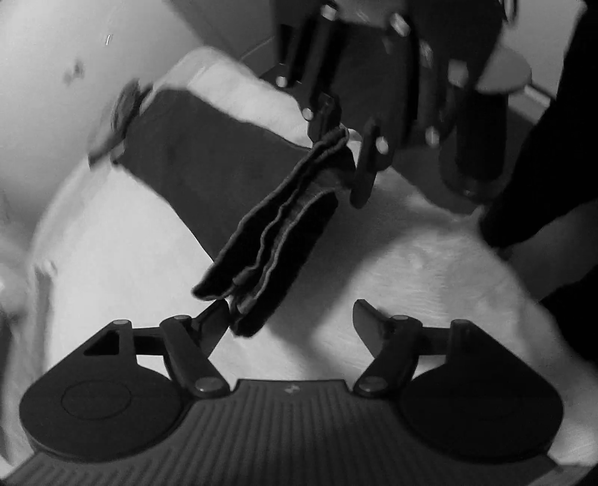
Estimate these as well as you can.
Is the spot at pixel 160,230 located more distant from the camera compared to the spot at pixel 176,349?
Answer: yes
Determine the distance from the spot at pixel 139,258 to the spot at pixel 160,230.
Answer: Roughly 2.0 inches in a straight line.
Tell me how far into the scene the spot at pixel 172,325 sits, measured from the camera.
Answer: 3.6 inches or so.
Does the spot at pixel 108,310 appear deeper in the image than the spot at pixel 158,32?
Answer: no
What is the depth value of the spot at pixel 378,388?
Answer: I'd estimate 2.4 inches.
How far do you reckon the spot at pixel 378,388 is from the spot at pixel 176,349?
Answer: It's about 2.4 inches.
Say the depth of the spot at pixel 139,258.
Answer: Roughly 13.1 inches.
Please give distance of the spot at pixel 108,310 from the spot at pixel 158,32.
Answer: 76.9 inches
